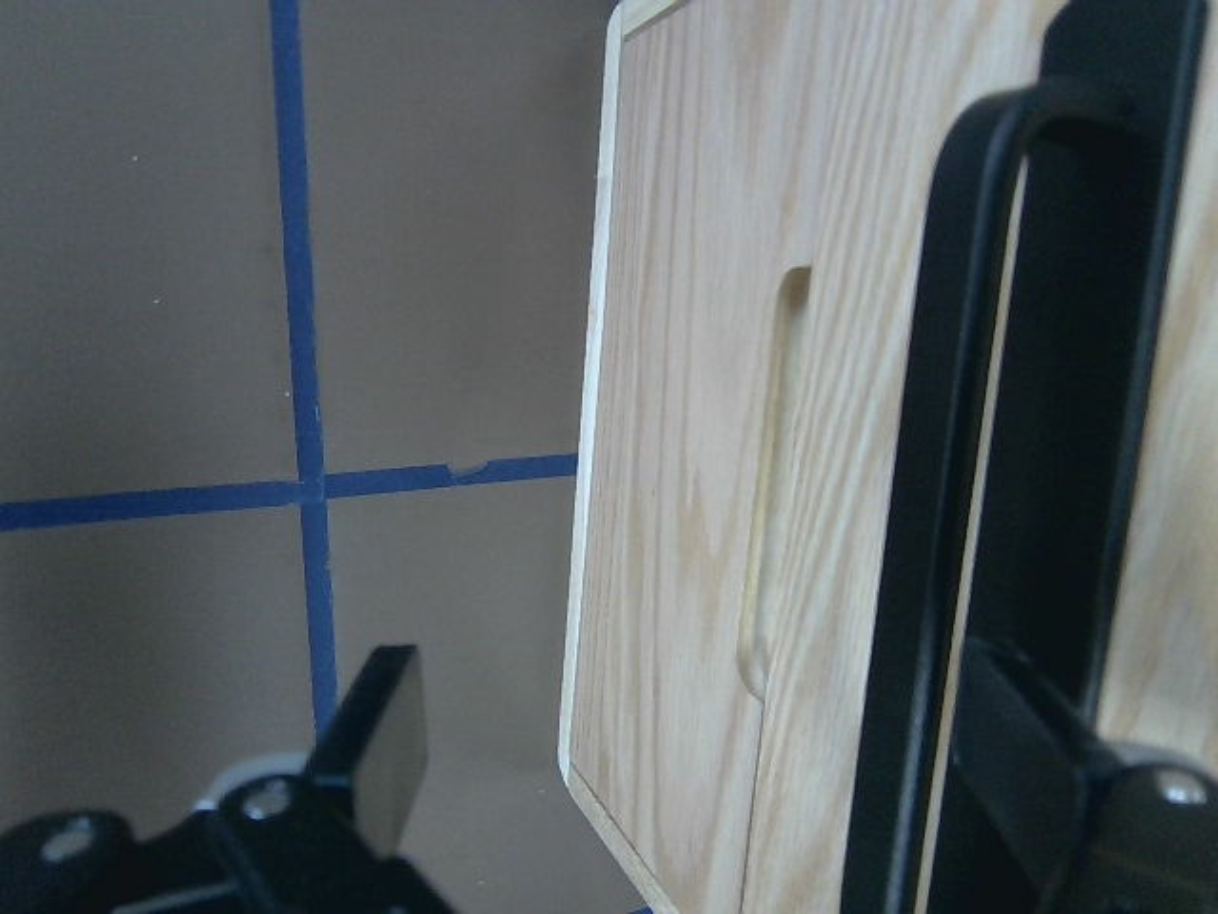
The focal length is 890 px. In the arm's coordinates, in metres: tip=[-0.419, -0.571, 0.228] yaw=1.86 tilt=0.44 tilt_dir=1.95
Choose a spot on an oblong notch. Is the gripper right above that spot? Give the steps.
Oblong notch: pixel (771, 478)
Spot straight below the gripper: (428, 466)
Offset right in the picture ≈ 0.067 m
Offset up in the picture ≈ 0.015 m
Picture right, in the arm's axes = (cos(yaw), sin(yaw)) = (cos(1.86), sin(1.86)) = (-0.285, 0.958)
Picture up, in the arm's axes = (-sin(yaw), cos(yaw)) = (-0.958, -0.285)
Move = offset right * picture right + offset up * picture up = 0.067 * (-0.285, 0.958) + 0.015 * (-0.958, -0.285) = (-0.033, 0.060) m
New position = tip + move = (-0.419, -0.571) + (-0.033, 0.060) = (-0.452, -0.511) m
Distance to move = sqrt((-0.033)^2 + 0.060^2) = 0.068 m
Lined up (within 0.02 m)? 0.068 >= 0.02, so no
